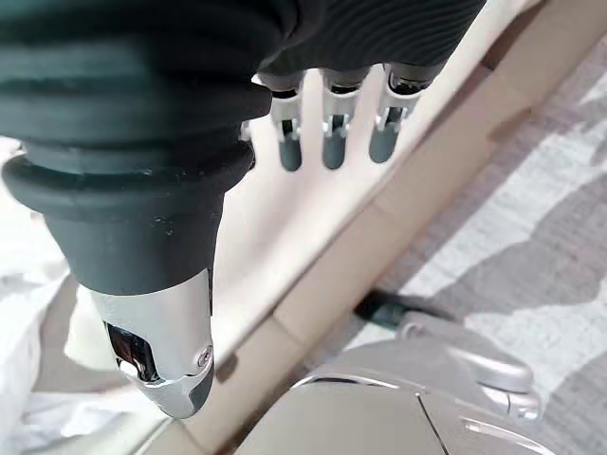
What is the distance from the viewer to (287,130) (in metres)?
0.149

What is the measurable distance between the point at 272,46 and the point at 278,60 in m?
0.033

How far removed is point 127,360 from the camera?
0.241 feet

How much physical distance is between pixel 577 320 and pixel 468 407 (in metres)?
0.657

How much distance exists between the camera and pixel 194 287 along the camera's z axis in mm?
69

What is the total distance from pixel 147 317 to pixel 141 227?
2.3 centimetres

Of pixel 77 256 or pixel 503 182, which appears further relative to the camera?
pixel 503 182

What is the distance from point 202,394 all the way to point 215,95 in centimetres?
8.4

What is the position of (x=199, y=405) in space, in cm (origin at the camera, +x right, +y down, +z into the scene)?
(-2.8, 5.1, 9.4)

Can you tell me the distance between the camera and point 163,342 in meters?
0.071

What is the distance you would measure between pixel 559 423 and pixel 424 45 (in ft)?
2.505

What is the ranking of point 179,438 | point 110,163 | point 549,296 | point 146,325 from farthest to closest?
point 549,296, point 179,438, point 146,325, point 110,163

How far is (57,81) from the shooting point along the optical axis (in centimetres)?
3.9

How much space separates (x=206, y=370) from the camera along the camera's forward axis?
87 mm

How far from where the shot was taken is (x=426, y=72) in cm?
9.3

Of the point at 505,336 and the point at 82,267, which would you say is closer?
the point at 82,267

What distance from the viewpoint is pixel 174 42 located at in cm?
3.9

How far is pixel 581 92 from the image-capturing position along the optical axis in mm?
588

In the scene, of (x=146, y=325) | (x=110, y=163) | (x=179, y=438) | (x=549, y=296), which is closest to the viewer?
(x=110, y=163)

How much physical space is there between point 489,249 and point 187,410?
69.6 centimetres

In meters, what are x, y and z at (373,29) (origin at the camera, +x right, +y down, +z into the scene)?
(0.020, -0.050, 0.071)

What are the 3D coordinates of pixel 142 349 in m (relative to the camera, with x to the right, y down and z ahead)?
(-0.035, 0.025, 0.071)

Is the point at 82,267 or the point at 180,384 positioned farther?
the point at 180,384
